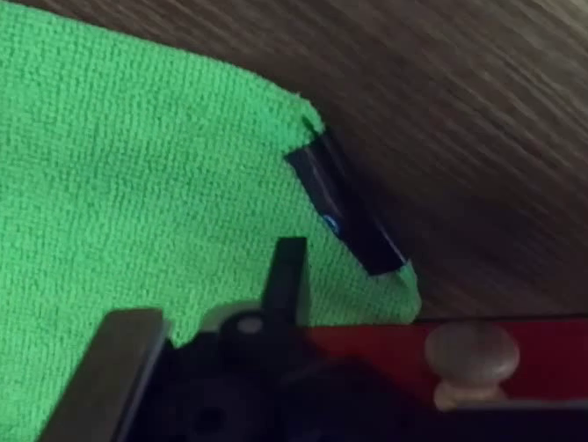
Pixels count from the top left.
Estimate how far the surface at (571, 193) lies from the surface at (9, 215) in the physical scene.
The distance from the surface at (9, 215) to the surface at (571, 193) is 17.3 cm.
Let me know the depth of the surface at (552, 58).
The surface at (552, 58) is at a depth of 17.8 cm.
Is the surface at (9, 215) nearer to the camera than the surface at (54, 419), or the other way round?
Of the surface at (54, 419) and the surface at (9, 215), nearest the camera position is the surface at (54, 419).
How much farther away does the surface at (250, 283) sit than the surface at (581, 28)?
In this image, the surface at (250, 283) is behind the surface at (581, 28) by roughly 3.7 cm.
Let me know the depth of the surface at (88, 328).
Relative to the camera, the surface at (88, 328) sits at a depth of 22.1 cm.
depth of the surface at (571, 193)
The camera is separated from the surface at (571, 193) by 19.3 cm.
